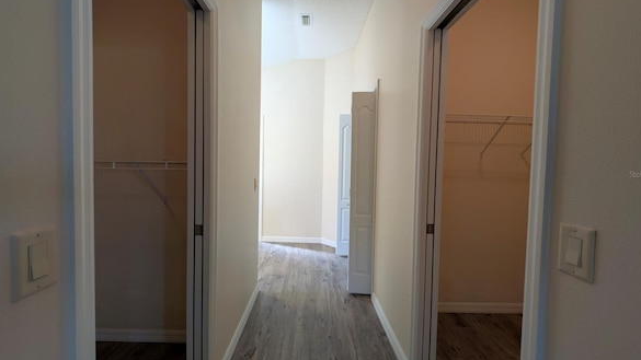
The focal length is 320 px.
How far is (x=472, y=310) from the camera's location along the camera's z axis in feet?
10.1

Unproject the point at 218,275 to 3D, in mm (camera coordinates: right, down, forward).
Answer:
(-583, 543, 1826)

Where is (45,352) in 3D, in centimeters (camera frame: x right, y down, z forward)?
(-56, 35, 65)

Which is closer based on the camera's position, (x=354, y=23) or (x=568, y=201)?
(x=568, y=201)

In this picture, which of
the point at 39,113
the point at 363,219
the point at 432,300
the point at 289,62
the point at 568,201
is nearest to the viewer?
the point at 39,113

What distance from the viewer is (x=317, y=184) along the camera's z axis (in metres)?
5.40

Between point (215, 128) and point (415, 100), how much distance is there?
3.85 feet

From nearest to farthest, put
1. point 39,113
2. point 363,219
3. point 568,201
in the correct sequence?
point 39,113 < point 568,201 < point 363,219

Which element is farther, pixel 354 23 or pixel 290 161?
pixel 290 161

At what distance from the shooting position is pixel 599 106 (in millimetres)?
697

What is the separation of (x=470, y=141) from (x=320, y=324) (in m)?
2.09

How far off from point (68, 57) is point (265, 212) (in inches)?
194

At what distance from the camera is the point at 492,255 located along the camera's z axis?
3.04 meters

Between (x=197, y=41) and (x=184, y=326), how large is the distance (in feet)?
6.58

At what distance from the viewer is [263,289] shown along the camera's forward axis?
344 cm

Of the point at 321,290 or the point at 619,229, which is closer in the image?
the point at 619,229

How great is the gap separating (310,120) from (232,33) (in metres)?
3.29

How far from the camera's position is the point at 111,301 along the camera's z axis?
238 cm

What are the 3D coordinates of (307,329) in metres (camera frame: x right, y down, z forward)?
(-0.11, 1.22, 2.62)

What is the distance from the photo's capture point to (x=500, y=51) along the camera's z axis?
2912 mm

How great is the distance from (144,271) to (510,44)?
3622 mm

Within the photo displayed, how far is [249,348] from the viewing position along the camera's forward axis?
234 cm

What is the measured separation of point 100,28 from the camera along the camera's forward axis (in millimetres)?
2247
